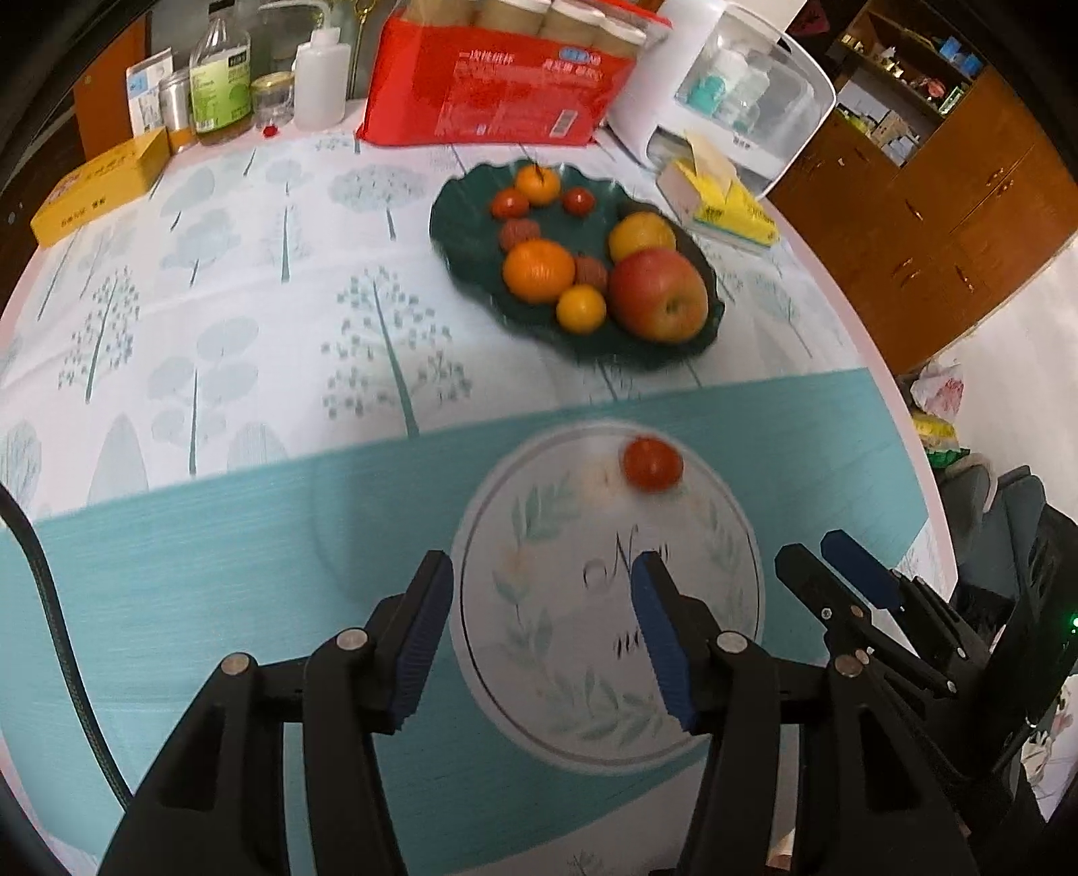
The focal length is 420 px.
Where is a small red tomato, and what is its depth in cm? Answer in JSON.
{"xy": [653, 466], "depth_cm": 22.3}
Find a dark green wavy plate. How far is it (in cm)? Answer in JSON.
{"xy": [462, 223], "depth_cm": 27.1}
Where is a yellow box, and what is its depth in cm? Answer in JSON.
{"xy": [698, 199], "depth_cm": 36.5}
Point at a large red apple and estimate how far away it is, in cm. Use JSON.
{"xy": [657, 293], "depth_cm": 24.2}
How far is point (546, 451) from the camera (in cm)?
23.3
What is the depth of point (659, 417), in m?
0.270
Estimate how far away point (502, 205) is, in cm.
28.1
